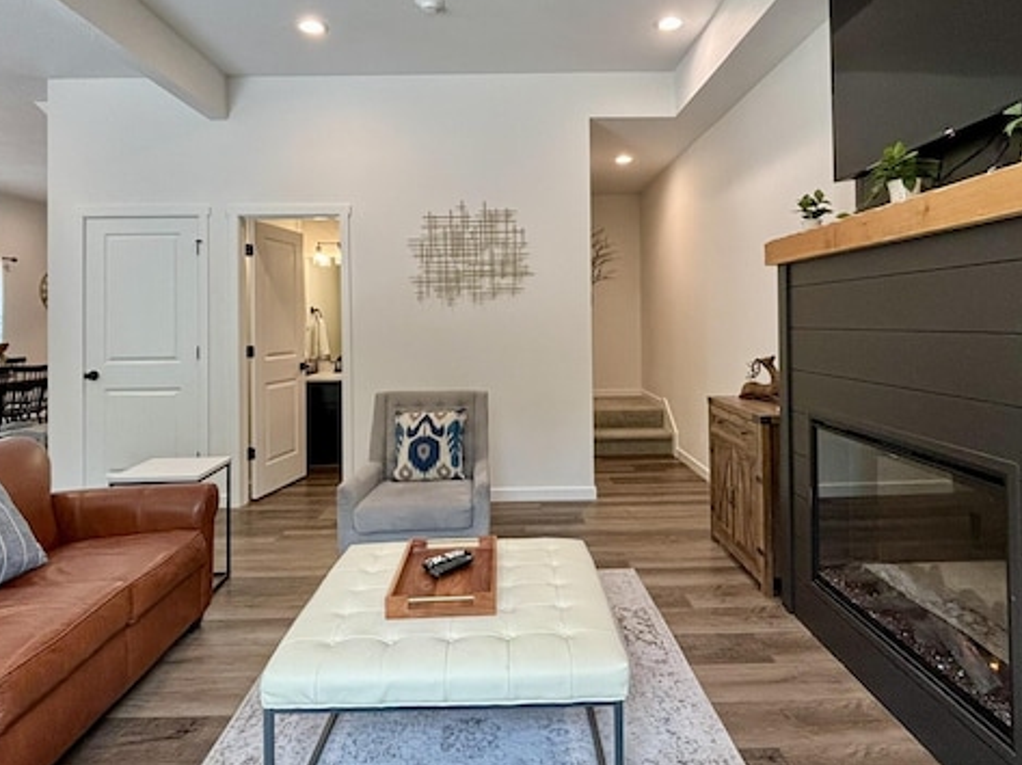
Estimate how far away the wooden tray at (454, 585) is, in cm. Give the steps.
Endpoints: (388, 589), (497, 589)
True size ≈ 30.8 cm
Size in the image = 497 − 388 = 109 px
Focal length ≈ 670 px
Depth = focal length × true size ÷ size in the image = 670 × 30.8 ÷ 109 = 189.3 cm
